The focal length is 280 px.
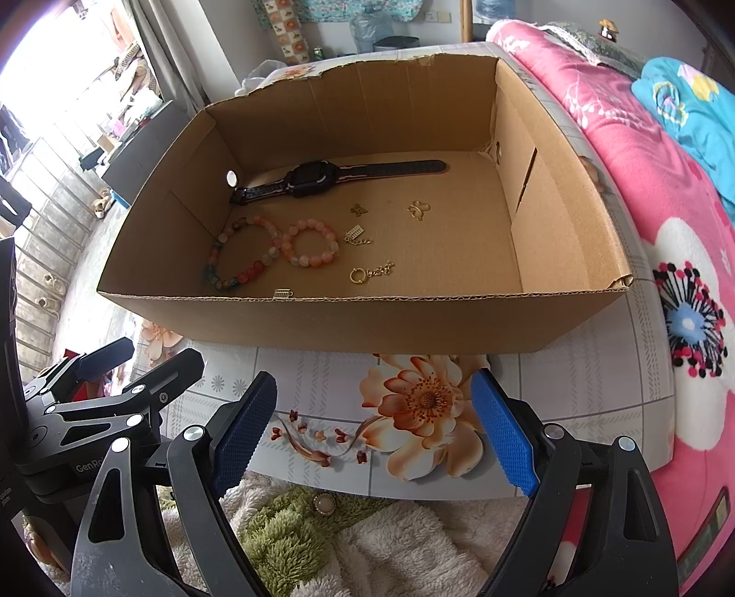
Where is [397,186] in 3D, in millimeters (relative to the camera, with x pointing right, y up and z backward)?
(20, 111, -253)

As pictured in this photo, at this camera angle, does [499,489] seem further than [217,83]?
No

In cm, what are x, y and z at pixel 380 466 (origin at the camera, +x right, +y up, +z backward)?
(0.3, -11.0, -16.6)

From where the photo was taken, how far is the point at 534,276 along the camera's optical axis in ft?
0.549

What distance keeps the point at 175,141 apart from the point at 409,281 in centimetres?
25.3

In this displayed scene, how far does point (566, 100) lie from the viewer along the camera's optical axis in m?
0.277

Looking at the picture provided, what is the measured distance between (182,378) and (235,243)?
18.1 centimetres

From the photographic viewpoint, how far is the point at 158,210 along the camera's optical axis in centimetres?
18.0

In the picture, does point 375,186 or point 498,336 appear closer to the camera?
point 498,336

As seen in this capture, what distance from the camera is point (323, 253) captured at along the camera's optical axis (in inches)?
9.00

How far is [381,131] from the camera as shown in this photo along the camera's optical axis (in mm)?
247

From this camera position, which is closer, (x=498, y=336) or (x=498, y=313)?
(x=498, y=313)

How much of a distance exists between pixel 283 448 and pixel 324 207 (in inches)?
8.37

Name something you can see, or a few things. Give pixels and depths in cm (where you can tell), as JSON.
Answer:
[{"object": "butterfly charm", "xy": [419, 209], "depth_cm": 23.7}, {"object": "pink flowered quilt", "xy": [643, 193]}, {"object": "smaller pink bead bracelet", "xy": [310, 261]}, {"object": "black watch", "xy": [317, 177], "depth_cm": 25.7}, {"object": "large multicolour bead bracelet", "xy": [241, 277]}, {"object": "open cardboard box", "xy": [348, 321], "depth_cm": 12.1}]

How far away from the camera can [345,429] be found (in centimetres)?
18.0

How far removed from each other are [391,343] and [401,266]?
8.0 cm

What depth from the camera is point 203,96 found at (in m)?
1.204

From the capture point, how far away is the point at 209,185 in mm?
240
